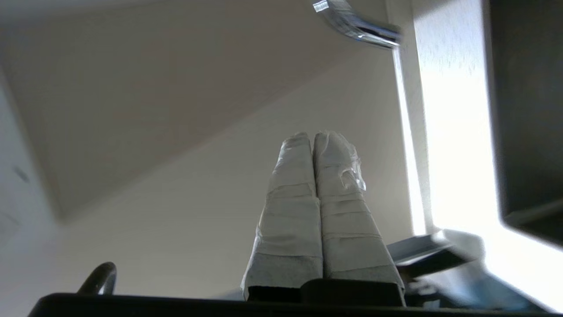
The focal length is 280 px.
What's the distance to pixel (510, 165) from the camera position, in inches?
Roughly 18.3 inches.
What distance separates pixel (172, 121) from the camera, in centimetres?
54.0 centimetres or so.
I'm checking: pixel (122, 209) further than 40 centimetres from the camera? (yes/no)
Yes
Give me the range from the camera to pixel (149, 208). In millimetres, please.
I'd say 559 millimetres.
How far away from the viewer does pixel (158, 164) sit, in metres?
It's 0.548 metres away.
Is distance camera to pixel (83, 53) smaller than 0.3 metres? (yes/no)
No
